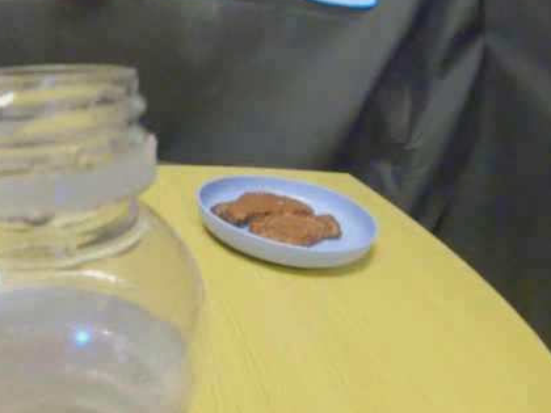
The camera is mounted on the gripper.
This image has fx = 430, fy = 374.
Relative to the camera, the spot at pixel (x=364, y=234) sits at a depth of forty-six centimetres.
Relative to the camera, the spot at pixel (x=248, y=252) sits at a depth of forty centimetres.
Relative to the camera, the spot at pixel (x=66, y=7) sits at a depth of sixty-three centimetres.
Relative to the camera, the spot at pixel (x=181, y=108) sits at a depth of seventy-five centimetres.
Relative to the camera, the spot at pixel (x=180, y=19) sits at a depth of sixty-nine centimetres.
